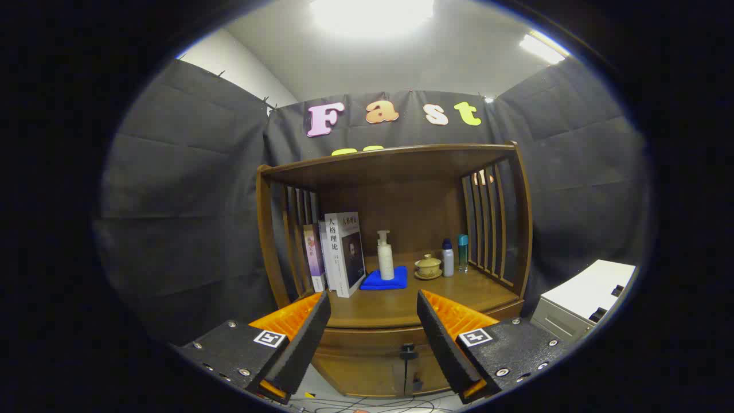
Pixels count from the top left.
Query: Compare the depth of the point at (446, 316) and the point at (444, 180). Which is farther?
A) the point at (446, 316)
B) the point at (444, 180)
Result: B
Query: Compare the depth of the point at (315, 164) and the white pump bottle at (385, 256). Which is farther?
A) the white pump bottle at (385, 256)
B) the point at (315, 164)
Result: A
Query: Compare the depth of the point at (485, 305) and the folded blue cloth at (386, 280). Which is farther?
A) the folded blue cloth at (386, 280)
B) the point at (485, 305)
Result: A
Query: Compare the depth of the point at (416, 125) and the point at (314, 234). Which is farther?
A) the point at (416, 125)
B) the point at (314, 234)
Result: A
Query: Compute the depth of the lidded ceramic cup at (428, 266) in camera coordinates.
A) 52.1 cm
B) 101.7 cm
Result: A
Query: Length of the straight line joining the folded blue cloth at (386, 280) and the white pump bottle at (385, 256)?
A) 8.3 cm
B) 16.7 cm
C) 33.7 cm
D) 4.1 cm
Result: A
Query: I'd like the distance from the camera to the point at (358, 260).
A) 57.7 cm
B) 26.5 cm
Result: A
